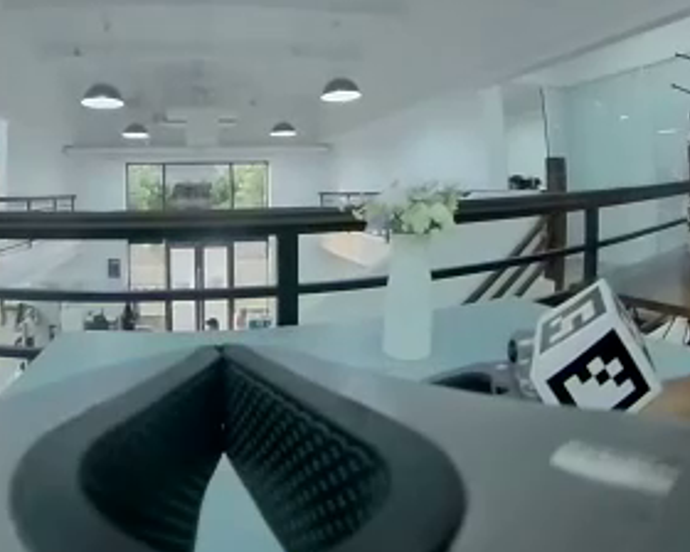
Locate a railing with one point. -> (154, 225)
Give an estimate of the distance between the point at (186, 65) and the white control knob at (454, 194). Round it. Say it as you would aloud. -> not in frame
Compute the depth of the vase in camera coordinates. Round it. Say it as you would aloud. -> seventy-four centimetres
